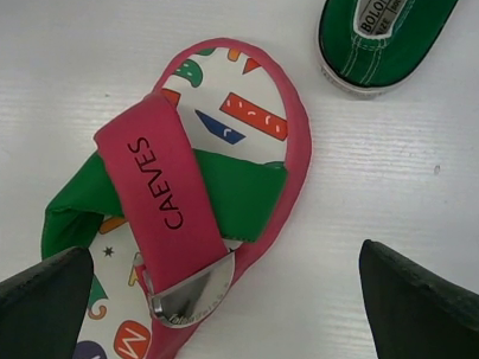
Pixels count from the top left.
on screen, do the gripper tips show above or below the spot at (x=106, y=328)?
In the photo, the gripper tips are above the spot at (x=106, y=328).

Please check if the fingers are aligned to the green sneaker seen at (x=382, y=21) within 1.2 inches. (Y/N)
N

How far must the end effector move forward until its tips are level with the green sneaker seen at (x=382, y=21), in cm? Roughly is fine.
Looks like 13 centimeters.

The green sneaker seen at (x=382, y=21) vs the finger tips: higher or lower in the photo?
In the photo, the green sneaker seen at (x=382, y=21) appears higher than the finger tips.

